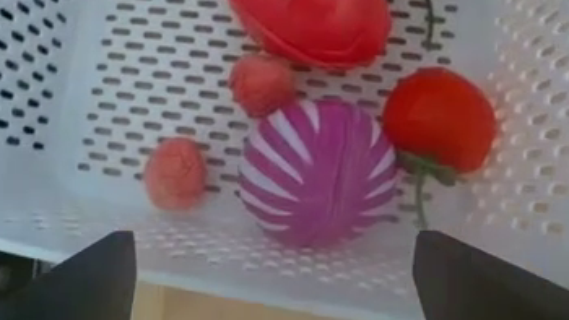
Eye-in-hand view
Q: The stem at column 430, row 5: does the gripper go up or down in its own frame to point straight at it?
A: up
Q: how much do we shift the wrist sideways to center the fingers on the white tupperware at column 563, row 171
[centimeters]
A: right 8.6 centimeters
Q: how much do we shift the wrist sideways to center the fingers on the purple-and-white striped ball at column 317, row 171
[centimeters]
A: right 1.7 centimeters
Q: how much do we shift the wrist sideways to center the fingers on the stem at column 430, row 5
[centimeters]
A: right 7.0 centimeters
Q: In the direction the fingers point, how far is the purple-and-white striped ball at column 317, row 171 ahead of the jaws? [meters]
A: about 0.063 meters
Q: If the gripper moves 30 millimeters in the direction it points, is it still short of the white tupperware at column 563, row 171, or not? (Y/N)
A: Y
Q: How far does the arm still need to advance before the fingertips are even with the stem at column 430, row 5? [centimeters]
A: about 12.8 centimeters
